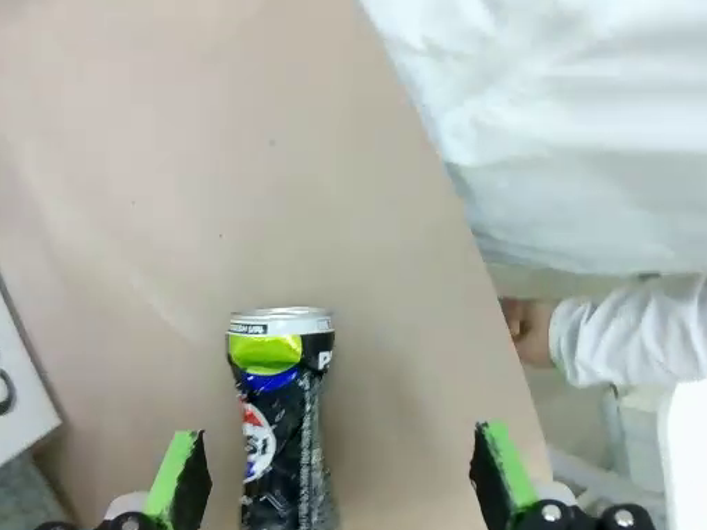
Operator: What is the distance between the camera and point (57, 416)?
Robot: Its depth is about 23 centimetres.
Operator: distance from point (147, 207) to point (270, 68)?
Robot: Close to 11 centimetres.
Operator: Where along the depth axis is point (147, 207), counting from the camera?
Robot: About 26 centimetres.
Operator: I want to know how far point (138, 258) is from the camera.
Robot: Estimated at 26 centimetres.
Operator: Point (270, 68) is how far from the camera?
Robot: The camera is 28 centimetres from point (270, 68).
